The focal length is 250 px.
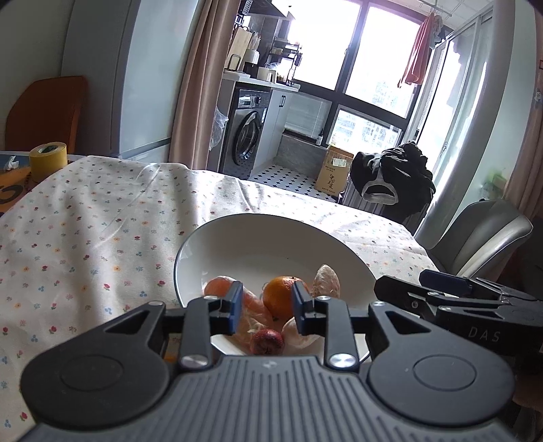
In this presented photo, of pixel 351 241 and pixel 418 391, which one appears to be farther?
pixel 351 241

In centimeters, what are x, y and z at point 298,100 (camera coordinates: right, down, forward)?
(34.2, -141.1, 256.1)

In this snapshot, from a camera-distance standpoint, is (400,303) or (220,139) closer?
(400,303)

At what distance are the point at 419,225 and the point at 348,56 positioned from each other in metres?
2.000

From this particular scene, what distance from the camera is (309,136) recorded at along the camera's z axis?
2686mm

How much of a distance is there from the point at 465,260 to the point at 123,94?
1.528m

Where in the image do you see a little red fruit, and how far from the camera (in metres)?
(265, 341), 0.171 metres

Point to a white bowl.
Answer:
(272, 238)

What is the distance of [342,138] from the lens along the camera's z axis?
102.51 inches

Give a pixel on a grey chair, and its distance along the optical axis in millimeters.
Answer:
[474,234], 863 millimeters

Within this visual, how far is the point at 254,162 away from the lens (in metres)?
2.189

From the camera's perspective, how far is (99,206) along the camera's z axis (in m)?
0.294

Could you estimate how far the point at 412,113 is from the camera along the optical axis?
207.6 centimetres

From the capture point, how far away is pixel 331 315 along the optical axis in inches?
3.34

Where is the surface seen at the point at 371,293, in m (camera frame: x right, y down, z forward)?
(0.109, 0.070, 0.244)

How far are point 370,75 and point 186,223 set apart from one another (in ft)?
8.750

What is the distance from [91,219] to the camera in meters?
0.261

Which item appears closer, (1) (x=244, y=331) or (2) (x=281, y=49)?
(1) (x=244, y=331)

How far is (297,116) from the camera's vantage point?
8.701 ft

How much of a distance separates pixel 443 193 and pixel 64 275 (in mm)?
1404
